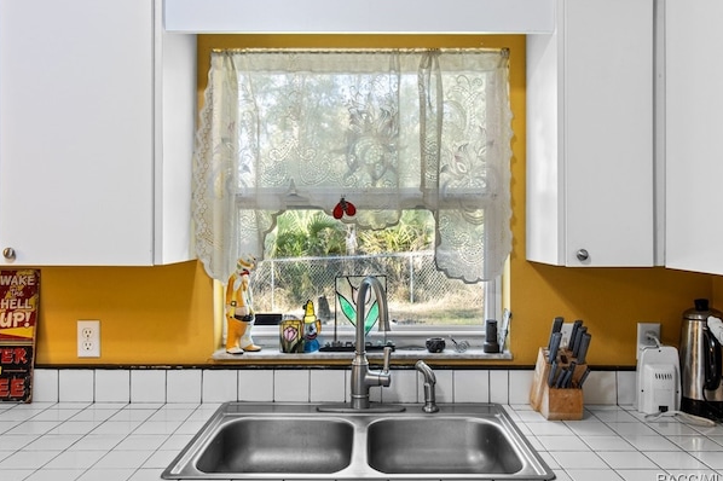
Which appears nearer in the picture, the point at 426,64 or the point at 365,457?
the point at 365,457

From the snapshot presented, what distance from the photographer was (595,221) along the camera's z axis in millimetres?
1779

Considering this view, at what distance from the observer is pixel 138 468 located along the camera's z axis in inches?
59.9

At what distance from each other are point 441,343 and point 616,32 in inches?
43.5

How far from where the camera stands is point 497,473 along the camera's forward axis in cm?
181

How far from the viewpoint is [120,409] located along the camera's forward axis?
2004 mm

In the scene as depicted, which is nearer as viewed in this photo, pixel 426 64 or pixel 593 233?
pixel 593 233

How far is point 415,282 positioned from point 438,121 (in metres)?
0.57

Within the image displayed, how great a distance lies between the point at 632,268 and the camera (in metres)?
2.10

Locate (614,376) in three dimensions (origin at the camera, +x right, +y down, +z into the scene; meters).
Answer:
(0.84, 0.45, 2.07)

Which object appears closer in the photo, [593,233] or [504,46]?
[593,233]

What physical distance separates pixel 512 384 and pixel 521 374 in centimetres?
5

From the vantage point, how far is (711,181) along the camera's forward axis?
62.5 inches

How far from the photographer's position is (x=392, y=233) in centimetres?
221

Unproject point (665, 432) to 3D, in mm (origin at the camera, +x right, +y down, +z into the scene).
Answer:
(870, 549, 1788)

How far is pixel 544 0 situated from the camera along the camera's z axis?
1.82 meters

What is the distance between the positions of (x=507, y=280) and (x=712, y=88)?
871mm

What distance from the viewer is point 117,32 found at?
1748mm

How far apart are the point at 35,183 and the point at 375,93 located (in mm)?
1078

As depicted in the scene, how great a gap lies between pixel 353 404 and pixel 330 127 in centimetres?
91

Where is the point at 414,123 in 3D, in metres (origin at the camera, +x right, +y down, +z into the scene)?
(0.18, -0.39, 2.10)
